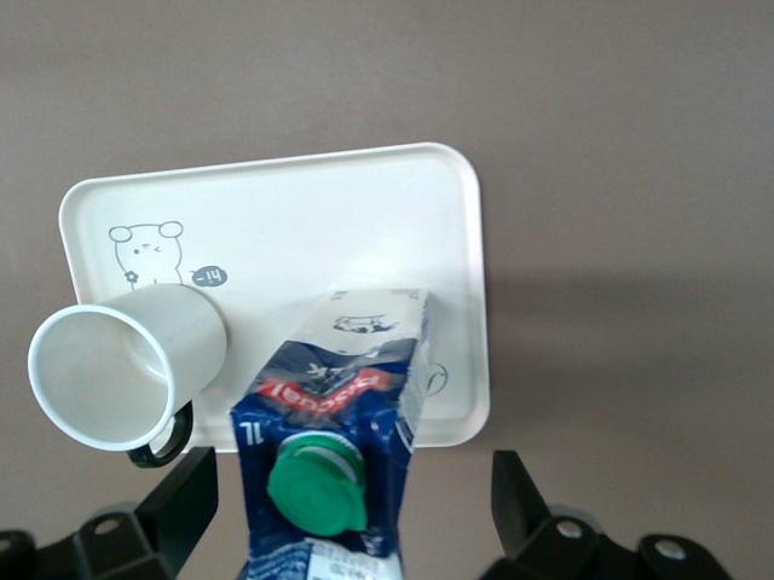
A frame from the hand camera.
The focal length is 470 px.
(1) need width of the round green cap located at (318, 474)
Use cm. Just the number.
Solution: 3.2
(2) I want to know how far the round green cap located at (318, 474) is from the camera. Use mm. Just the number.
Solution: 149
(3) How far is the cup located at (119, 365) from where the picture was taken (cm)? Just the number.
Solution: 34.6
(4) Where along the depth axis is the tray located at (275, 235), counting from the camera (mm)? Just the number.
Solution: 341
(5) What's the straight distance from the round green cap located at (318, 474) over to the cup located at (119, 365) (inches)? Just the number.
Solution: 10.5
